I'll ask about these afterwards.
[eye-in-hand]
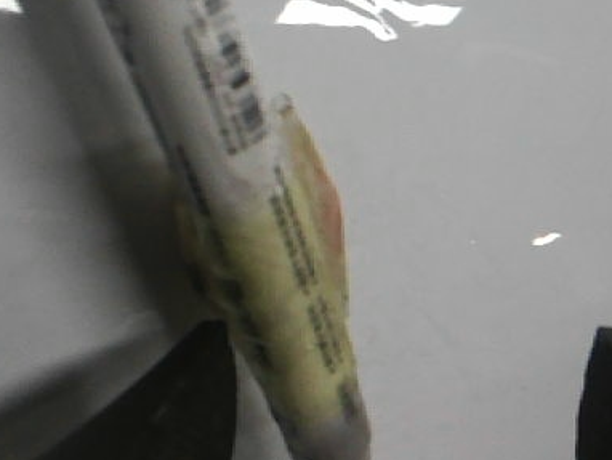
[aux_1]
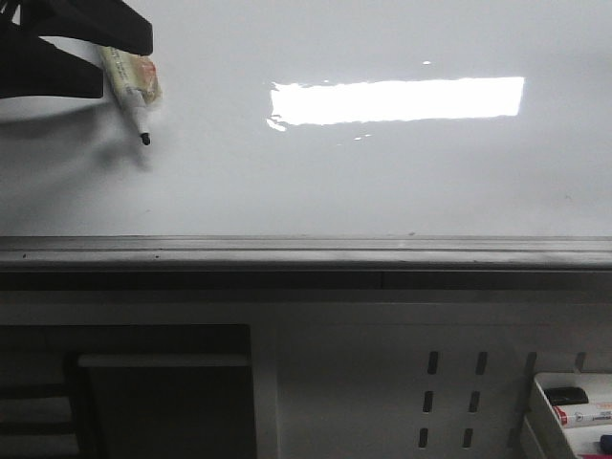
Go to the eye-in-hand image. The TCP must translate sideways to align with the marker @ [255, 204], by 2 cm to the left.
